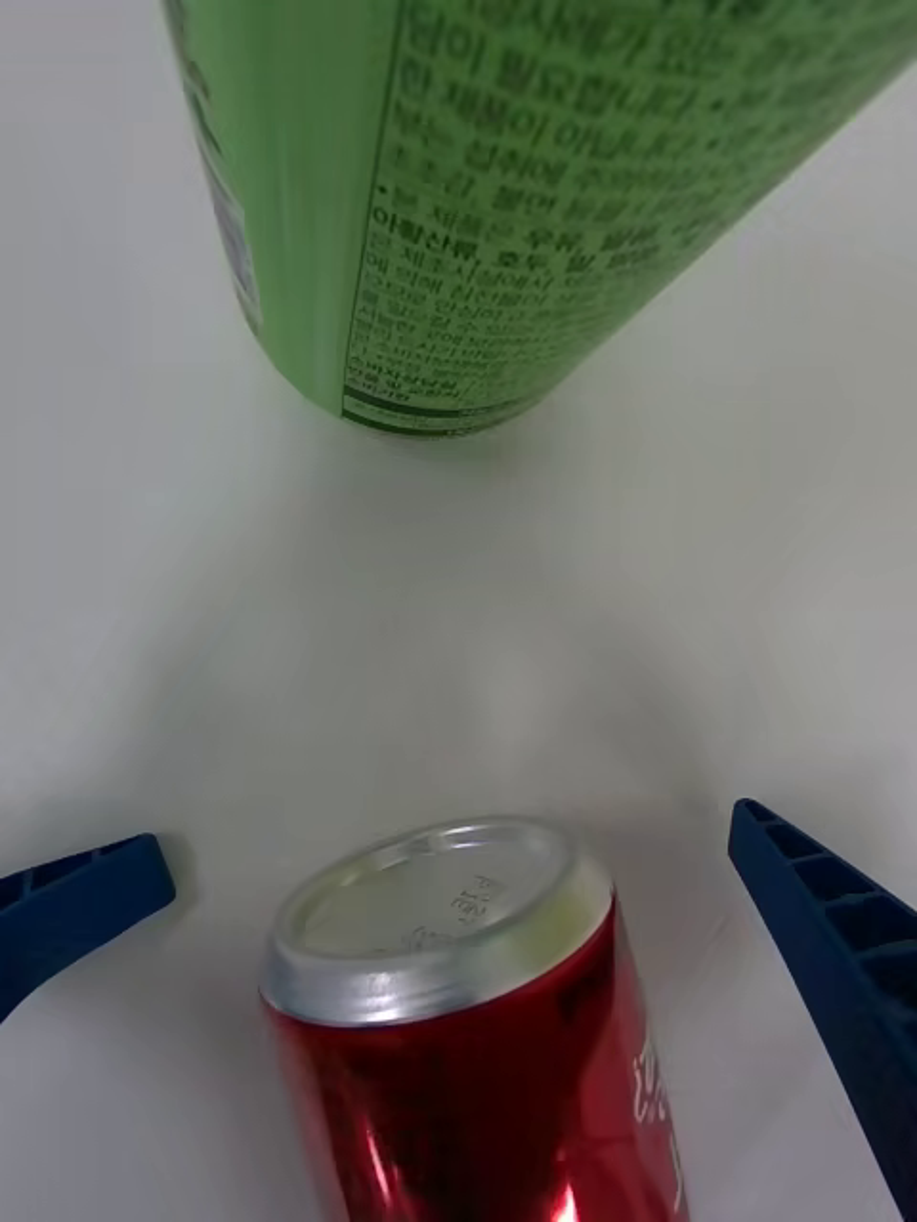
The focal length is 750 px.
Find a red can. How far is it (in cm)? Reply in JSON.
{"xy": [461, 1049], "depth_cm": 8.4}
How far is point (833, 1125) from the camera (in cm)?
15.2
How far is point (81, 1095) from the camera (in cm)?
12.6
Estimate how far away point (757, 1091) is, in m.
0.149
